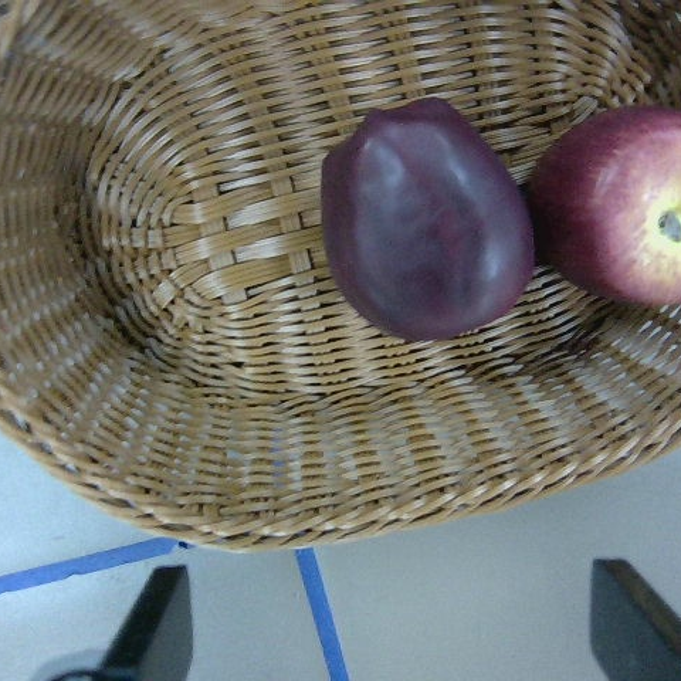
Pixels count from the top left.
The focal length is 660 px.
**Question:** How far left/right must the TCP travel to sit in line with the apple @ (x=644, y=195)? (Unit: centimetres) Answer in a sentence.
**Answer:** Taken left-right from the claw, the apple @ (x=644, y=195) is located 9.6 centimetres to the right.

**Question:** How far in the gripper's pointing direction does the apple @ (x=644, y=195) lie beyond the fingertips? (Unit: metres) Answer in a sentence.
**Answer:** For the fingertips to be even with the apple @ (x=644, y=195), the arm must advance 0.084 metres.

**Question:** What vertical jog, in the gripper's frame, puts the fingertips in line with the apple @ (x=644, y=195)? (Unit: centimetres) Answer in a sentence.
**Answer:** The gripper's vertical error to the apple @ (x=644, y=195), expressed in its own frame, is 10.0 centimetres up.

